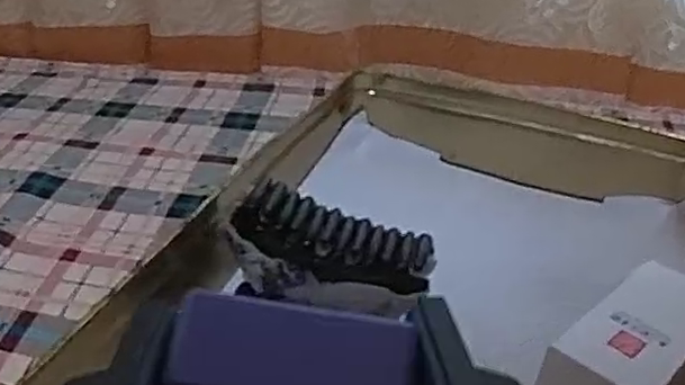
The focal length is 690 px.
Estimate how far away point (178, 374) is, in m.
0.098
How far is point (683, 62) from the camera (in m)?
0.458
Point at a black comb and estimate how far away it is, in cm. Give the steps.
Pixel: (287, 225)
Edges: (236, 207), (428, 277)
Size in the image = √((428 - 236)² + (277 - 207)²) = 204 px
Real size ≈ 6.8 cm
Distance from the camera = focal length · real size / size in the image = 690 · 6.8 / 204 = 23.0 cm
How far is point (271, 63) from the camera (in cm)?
50.2
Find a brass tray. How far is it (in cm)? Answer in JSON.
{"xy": [549, 149], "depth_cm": 33.6}
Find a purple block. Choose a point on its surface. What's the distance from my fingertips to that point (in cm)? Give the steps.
Where the fingertips would meet: pixel (288, 323), depth ≈ 13.1 cm
Purple block: pixel (243, 351), depth ≈ 10.1 cm
Ahead = object depth - fingertip depth = 10.1 - 13.1 = -3.0 cm
Right of the fingertips ≈ -0.7 cm
Down from the fingertips ≈ -0.3 cm
Total distance = √(ahead² + right² + down²) = √((-3.0)² + (-0.7)² + (-0.3)²) = 3.1 cm
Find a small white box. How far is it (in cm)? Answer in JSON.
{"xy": [605, 372], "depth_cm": 18.9}
